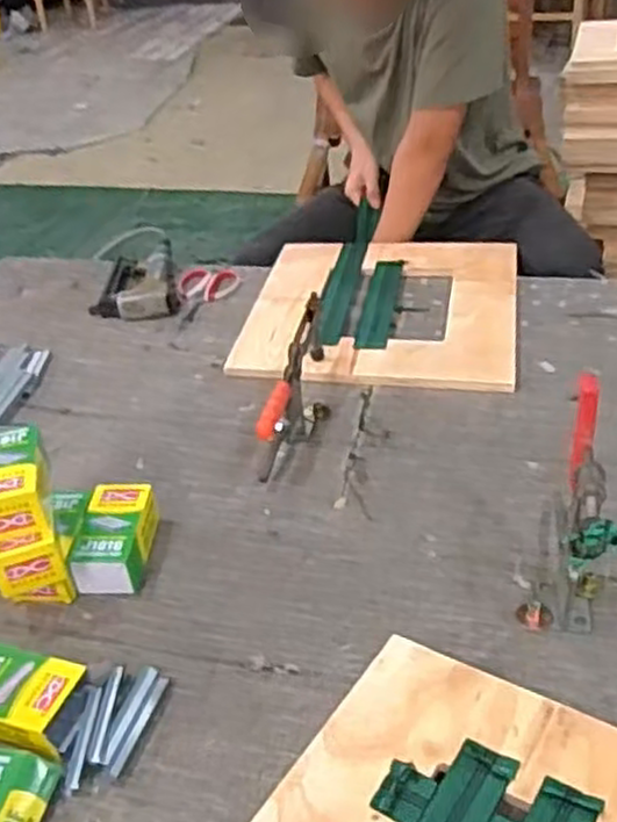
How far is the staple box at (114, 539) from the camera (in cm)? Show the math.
Edges: (129, 482), (101, 597)
True span ≈ 12.7 cm
Span in the image = √((129 - 101)² + (597 - 482)²) = 118 px
Focal length ≈ 860 px
Distance = focal length · true span / span in the image = 860 · 12.7 / 118 = 92.6 cm
